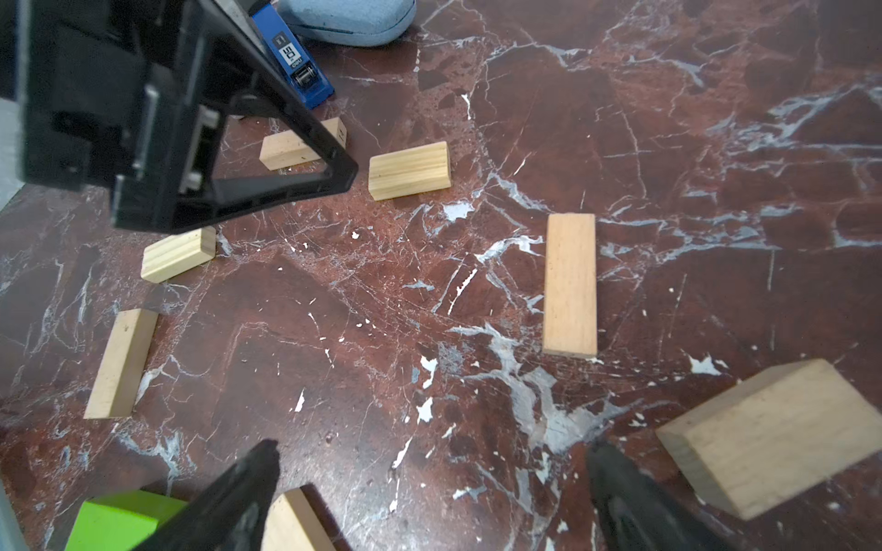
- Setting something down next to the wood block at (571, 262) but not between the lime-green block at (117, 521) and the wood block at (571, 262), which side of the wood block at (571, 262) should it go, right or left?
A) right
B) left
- A) right
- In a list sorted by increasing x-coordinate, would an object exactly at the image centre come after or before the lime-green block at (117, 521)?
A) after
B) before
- A) after
